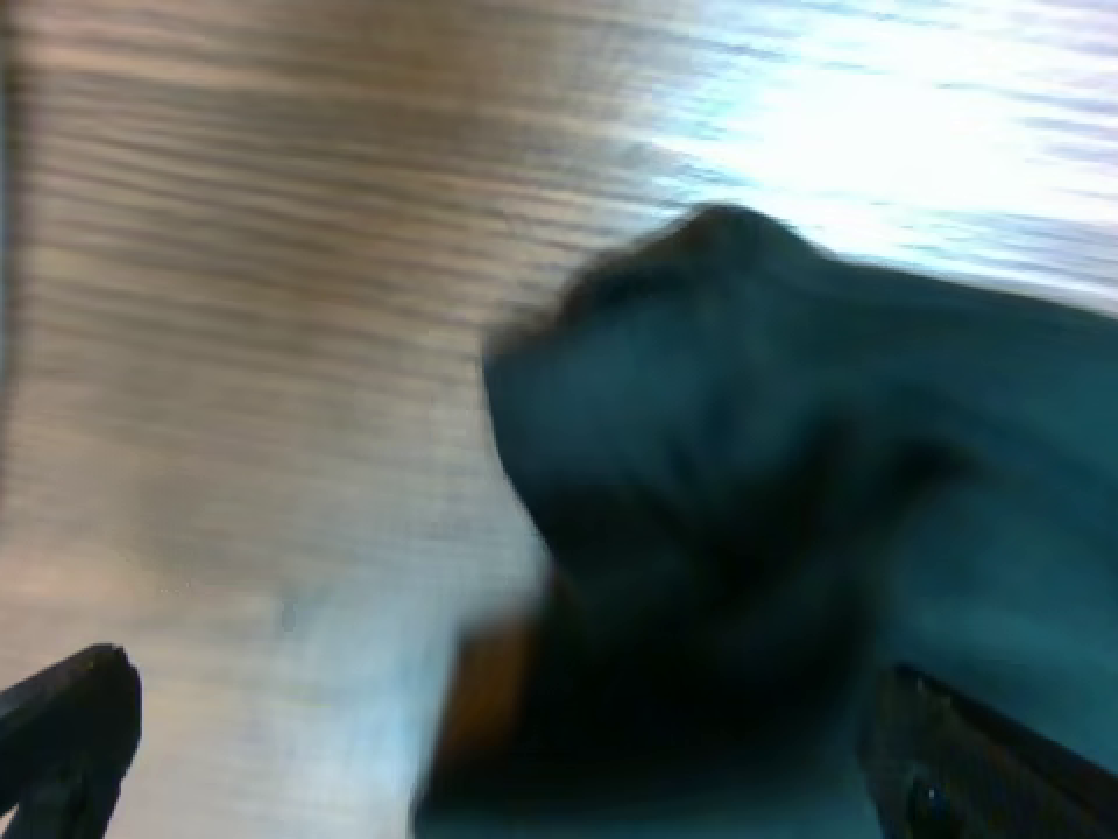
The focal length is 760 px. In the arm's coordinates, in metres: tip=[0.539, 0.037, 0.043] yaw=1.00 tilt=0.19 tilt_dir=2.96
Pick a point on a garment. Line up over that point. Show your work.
Garment: at (862, 467)
Where the gripper would land: (517, 542)
Offset right in the picture ≈ 0.058 m
Offset up in the picture ≈ 0.017 m
Picture right, in the arm's axes = (cos(yaw), sin(yaw)) = (cos(1.00), sin(1.00)) = (0.540, 0.841)
Picture up, in the arm's axes = (-sin(yaw), cos(yaw)) = (-0.841, 0.540)
Move = offset right · picture right + offset up · picture up = 0.058 · (0.540, 0.841) + 0.017 · (-0.841, 0.540) = (0.017, 0.058) m
Goal = tip + move = (0.539, 0.037) + (0.017, 0.058) = (0.556, 0.095) m
Distance to move = √(0.017² + 0.058²) = 0.060 m
Lined up before the move (within 0.02 m)? 0.060 ≥ 0.02, so no
